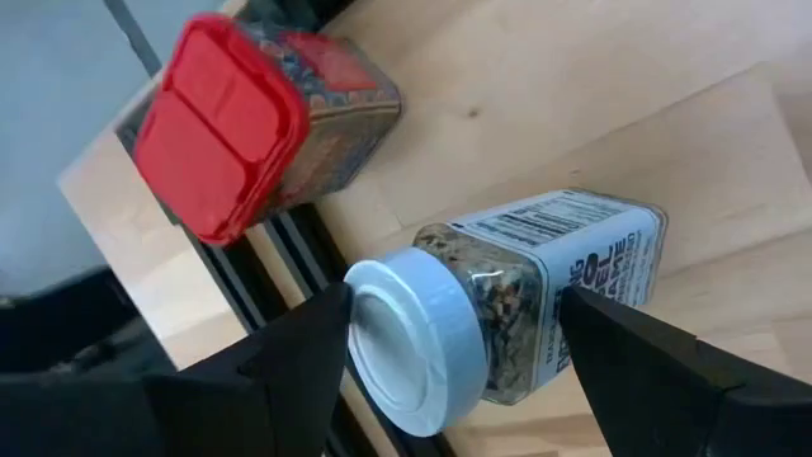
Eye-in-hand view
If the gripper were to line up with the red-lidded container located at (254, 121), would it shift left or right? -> Left, I think.
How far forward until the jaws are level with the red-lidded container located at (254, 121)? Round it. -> I'd say 2 cm.
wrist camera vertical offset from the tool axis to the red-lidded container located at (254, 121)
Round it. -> Shift 5 cm up to line up.
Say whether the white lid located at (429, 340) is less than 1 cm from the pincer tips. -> no
